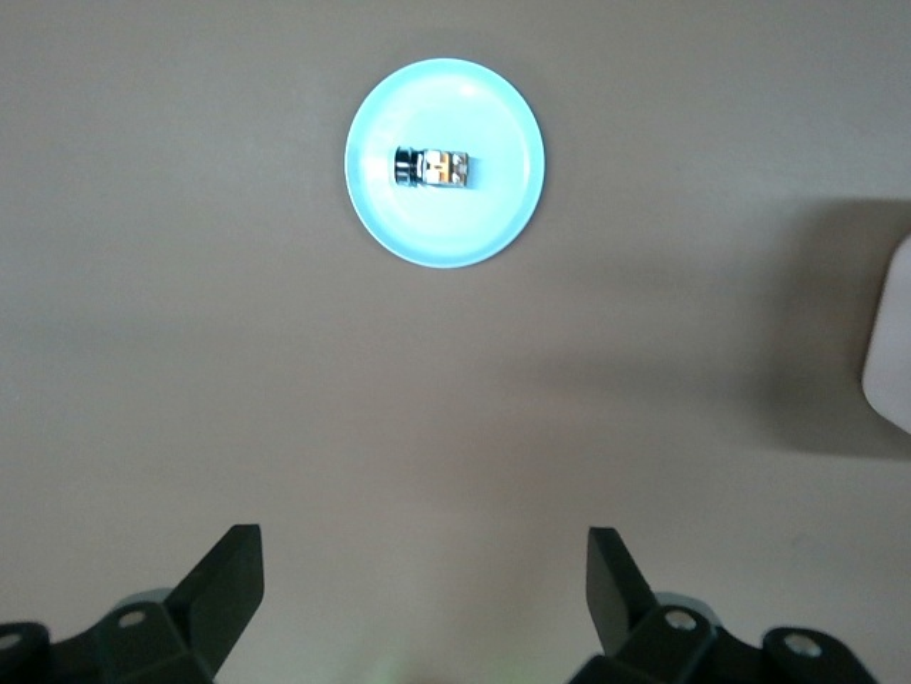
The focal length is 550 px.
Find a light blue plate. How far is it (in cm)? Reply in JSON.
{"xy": [453, 106], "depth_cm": 50.7}
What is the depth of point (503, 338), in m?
0.565
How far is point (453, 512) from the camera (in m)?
0.616
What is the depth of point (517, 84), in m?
0.508
